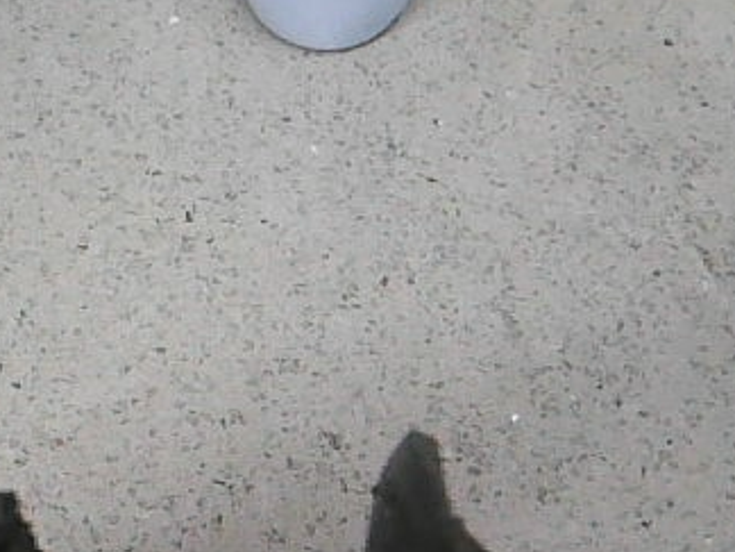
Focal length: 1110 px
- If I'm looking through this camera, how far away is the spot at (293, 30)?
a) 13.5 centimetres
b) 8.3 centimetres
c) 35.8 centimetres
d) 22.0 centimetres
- c
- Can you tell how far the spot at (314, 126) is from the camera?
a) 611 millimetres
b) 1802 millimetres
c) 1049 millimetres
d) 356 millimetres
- d
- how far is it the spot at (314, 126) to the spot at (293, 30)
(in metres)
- 0.031 metres
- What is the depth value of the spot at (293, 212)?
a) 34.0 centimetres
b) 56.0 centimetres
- a
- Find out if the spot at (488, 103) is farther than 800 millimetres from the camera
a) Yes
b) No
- b
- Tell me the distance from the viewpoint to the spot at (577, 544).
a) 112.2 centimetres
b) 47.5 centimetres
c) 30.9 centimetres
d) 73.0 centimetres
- c
